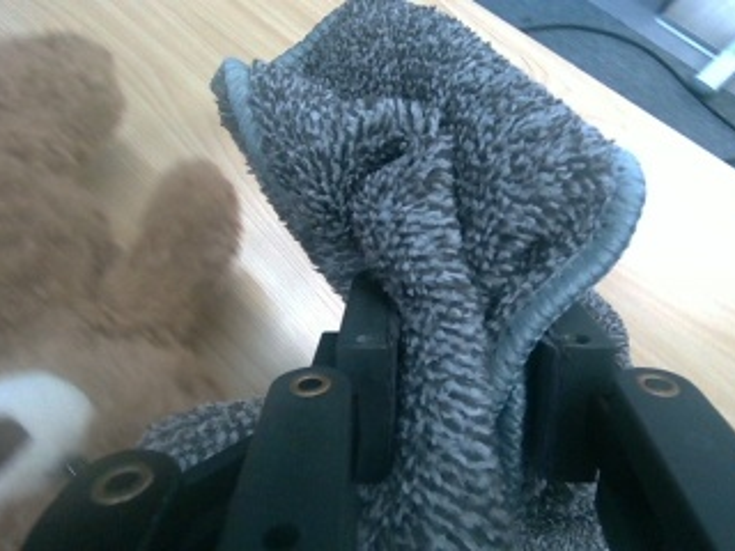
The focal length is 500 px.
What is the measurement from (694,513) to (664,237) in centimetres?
36.1

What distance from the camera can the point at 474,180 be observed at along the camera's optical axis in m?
0.085

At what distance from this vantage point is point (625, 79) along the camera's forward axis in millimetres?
1322

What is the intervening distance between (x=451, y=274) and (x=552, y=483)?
40mm

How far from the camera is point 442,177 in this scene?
87 millimetres

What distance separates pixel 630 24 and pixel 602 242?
171.8 centimetres

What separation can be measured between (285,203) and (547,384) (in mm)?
60

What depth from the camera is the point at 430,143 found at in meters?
0.089

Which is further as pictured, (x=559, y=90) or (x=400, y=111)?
(x=559, y=90)

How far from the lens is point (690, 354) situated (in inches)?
12.21

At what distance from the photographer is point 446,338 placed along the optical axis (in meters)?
0.078

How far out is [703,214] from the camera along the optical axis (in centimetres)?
36.2

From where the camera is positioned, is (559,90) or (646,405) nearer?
(646,405)

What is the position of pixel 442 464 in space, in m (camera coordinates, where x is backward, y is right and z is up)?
(-0.073, 0.011, -0.028)

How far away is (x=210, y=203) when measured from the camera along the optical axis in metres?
0.269

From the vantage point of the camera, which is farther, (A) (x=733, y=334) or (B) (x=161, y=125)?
(B) (x=161, y=125)

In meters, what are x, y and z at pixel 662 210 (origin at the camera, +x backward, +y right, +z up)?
(-0.362, 0.225, 0.050)

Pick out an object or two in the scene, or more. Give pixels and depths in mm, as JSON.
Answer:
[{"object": "cloth", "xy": [439, 193], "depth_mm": 86}]
